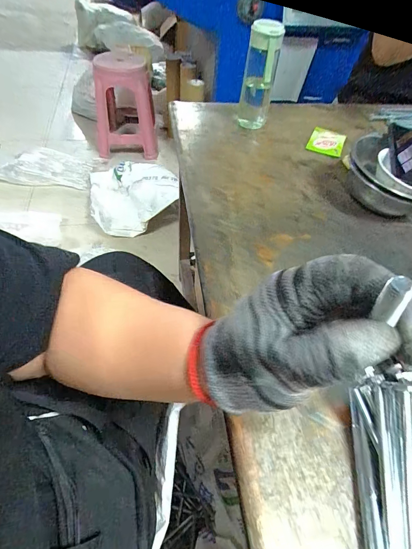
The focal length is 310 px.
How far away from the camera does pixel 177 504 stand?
26.67 inches

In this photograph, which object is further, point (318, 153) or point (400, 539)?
point (318, 153)

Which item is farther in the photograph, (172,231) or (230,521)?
(172,231)

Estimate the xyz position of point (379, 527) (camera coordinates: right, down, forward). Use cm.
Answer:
(15.8, 23.0, 28.0)

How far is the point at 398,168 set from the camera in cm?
57.4

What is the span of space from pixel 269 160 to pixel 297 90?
1231mm

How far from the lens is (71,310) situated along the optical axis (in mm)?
267

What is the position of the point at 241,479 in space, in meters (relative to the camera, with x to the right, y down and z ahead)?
(0.035, 0.207, 0.311)

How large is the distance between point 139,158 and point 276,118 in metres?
1.28

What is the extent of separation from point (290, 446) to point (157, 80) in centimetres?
223.5

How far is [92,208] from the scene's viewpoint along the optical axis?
1409mm

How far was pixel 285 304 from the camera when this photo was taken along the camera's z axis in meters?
0.16

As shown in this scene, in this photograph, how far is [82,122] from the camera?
205.7cm

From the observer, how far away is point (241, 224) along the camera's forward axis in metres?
0.53

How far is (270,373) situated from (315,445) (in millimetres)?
238

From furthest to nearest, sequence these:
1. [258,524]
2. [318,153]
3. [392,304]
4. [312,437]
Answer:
[318,153], [312,437], [258,524], [392,304]

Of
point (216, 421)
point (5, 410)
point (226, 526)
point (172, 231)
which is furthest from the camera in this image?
point (172, 231)

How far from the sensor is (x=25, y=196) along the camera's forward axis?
5.618ft

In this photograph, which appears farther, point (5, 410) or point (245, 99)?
point (245, 99)

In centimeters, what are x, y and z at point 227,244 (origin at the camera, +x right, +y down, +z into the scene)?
(3.6, -5.0, 50.6)

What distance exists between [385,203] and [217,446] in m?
0.56

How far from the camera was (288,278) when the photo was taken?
0.16 metres

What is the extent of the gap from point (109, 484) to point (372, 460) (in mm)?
282
